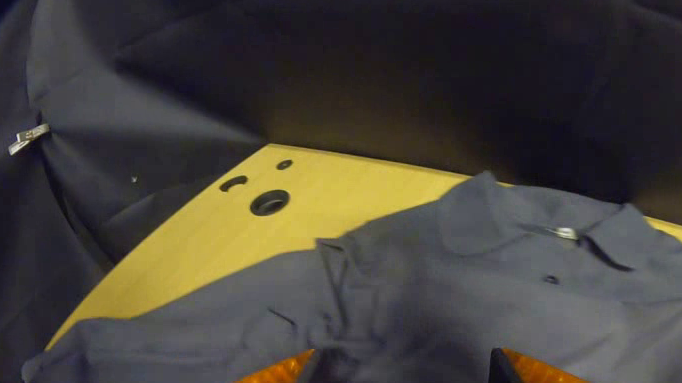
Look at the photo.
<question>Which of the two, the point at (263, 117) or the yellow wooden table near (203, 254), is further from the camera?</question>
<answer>point at (263, 117)</answer>
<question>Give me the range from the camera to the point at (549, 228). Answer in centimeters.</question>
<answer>23</answer>
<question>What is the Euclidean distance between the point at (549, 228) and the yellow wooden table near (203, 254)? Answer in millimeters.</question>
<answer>365</answer>
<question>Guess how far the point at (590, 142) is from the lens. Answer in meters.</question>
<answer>0.22</answer>
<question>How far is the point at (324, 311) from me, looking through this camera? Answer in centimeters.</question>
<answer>22</answer>
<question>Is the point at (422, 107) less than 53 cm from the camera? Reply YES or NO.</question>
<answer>YES.</answer>
